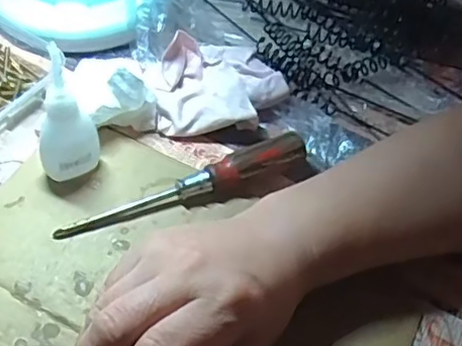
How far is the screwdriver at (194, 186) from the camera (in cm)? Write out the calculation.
Opposite edges: (60, 240), (301, 136)
Physical size parallel to the image plane ≈ 15.3 cm
Size in pixels = √((301 - 60)² + (240 - 136)²) = 262 px
Focal length ≈ 590 px
Distance = focal length × physical size / size in pixels = 590 × 15.3 / 262 = 34.5 cm
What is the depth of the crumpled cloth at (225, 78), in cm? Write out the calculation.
Opposite edges: (147, 84), (287, 84)
Physical size parallel to the image plane ≈ 9.3 cm
Size in pixels = 287 - 147 = 140 px
Distance = focal length × physical size / size in pixels = 590 × 9.3 / 140 = 39.2 cm
